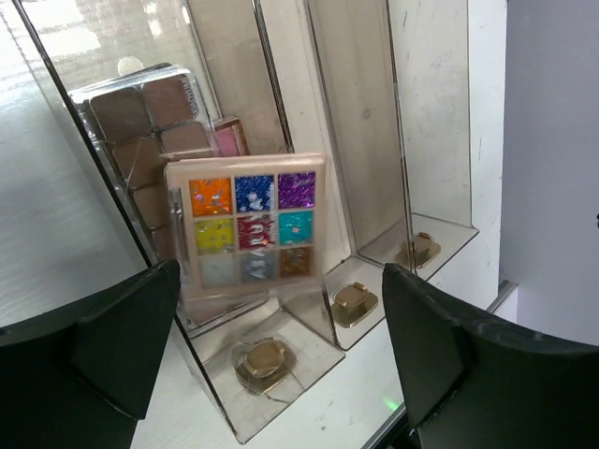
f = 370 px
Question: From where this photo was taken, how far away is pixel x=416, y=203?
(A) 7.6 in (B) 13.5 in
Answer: (B)

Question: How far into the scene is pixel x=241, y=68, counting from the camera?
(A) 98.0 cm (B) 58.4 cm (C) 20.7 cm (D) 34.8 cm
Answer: (C)

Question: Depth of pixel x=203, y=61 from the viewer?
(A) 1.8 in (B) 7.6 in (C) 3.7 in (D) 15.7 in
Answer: (B)

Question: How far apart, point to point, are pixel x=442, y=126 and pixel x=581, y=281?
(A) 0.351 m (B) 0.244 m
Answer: (A)

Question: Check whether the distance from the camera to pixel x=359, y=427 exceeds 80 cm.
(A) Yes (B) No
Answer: (B)

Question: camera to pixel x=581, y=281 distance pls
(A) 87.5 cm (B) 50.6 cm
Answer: (B)

